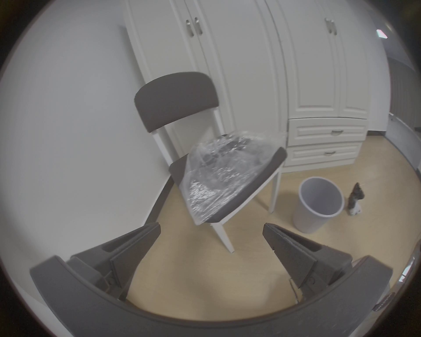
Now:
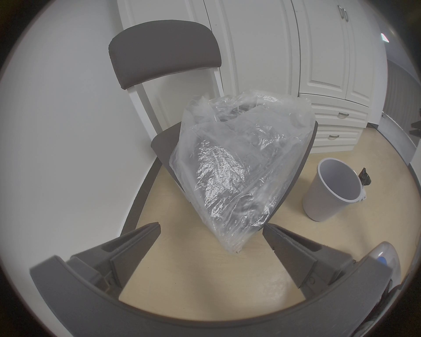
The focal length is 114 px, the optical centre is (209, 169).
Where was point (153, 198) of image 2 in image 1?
[168, 206]
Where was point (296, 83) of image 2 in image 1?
[285, 110]
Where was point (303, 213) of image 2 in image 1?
[291, 225]
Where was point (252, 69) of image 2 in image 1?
[246, 104]
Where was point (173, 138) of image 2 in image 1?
[183, 167]
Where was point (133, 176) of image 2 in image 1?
[153, 188]
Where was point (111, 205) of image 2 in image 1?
[135, 209]
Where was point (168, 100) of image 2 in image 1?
[181, 130]
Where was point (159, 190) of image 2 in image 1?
[173, 200]
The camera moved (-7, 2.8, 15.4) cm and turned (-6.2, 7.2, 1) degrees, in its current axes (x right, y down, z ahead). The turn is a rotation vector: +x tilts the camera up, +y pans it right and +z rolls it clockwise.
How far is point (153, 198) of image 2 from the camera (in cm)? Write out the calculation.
Match in image 1: (168, 206)
Lens distortion: too large to triangulate
Depth ≈ 71.9 cm
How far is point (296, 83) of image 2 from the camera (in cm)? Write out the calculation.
Match in image 1: (285, 110)
Lens distortion: too large to triangulate
Depth ≈ 39.1 cm
